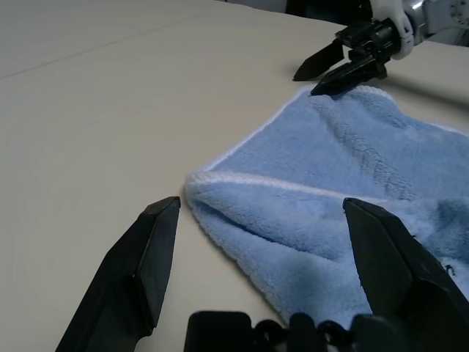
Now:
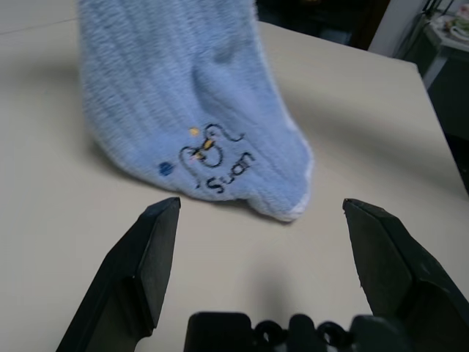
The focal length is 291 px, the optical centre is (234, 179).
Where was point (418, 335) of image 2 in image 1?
on the gripper
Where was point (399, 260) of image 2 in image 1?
on the gripper
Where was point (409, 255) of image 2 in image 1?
on the gripper
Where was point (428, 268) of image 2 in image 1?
on the gripper
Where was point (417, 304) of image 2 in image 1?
on the gripper
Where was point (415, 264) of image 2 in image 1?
on the gripper
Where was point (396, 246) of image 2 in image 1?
on the gripper
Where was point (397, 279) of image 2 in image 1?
on the gripper
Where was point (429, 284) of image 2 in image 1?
on the gripper
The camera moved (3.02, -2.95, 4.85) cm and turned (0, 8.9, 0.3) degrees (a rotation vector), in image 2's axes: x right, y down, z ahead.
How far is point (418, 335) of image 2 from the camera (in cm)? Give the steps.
Same point in image 1: it moves with the camera, so can't triangulate
Estimated depth: about 7.6 cm
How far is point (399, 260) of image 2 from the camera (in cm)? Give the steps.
Same point in image 1: it moves with the camera, so can't triangulate
Estimated depth: about 8.1 cm
